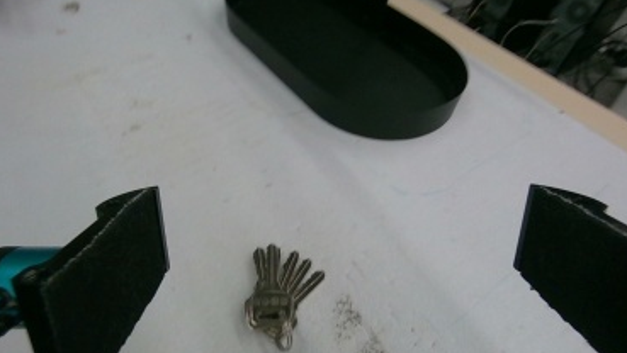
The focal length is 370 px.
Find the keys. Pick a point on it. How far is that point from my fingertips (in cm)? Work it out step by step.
Where the fingertips would meet: pixel (329, 213), depth ≈ 11.2 cm
Keys: pixel (279, 291), depth ≈ 21.6 cm
Ahead = object depth - fingertip depth = 21.6 - 11.2 = 10.4 cm
Right of the fingertips ≈ -2.1 cm
Down from the fingertips ≈ 5.4 cm
Straight-line distance = sqrt(ahead^2 + right^2 + down^2) = sqrt(10.4^2 + (-2.1)^2 + 5.4^2) = 11.9 cm
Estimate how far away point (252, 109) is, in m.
0.33
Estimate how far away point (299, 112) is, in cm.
32.9
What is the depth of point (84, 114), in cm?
31.5
